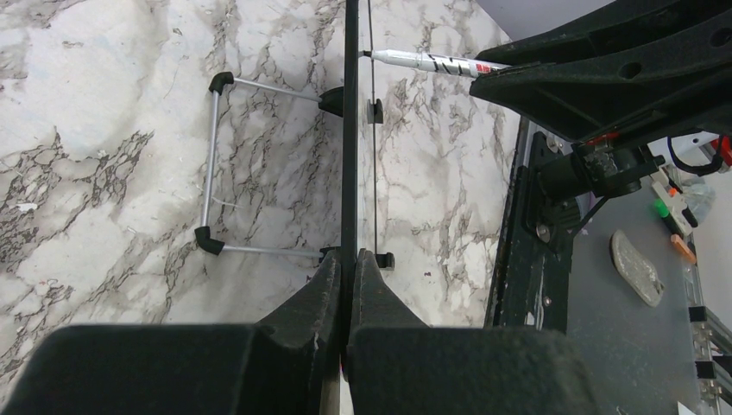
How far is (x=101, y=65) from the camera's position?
11.03 inches

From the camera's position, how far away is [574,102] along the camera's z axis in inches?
8.45

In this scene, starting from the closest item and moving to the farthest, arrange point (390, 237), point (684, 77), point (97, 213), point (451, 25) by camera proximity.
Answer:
point (684, 77)
point (97, 213)
point (390, 237)
point (451, 25)

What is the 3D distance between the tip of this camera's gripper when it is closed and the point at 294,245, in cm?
18.4

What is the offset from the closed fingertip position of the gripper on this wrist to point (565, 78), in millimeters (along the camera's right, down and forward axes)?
(111, -89, 47)

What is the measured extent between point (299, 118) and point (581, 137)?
246 mm

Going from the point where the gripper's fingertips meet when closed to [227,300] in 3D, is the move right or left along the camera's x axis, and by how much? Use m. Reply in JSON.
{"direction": "left", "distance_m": 0.100}

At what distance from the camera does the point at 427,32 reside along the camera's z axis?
53.9 cm

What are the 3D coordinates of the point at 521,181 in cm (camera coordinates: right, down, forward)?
(21.8, -4.3, 53.7)

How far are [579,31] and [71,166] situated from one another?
0.326 meters

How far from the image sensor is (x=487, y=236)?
0.471 metres

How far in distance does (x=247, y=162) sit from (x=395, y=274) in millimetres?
176

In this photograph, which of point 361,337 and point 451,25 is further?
point 451,25

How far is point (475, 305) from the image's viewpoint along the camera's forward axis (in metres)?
0.421

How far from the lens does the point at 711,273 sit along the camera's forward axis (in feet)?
2.873

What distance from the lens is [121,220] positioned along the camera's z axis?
0.257m

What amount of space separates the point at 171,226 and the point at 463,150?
36.4cm

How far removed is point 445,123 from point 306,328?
1.505 feet

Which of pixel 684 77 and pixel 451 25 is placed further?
pixel 451 25

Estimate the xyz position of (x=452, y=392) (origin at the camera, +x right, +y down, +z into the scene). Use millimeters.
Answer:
(7, 15, 31)

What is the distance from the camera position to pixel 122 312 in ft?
0.792

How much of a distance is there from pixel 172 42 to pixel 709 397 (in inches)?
38.76

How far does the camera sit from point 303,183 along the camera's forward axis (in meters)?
0.347

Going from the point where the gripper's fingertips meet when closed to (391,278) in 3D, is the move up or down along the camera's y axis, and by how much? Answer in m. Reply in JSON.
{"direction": "down", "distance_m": 0.047}

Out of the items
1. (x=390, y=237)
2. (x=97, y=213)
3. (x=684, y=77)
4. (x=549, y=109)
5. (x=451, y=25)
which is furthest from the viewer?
(x=451, y=25)

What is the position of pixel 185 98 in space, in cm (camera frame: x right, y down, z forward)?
(-15.3, -9.3, 30.8)
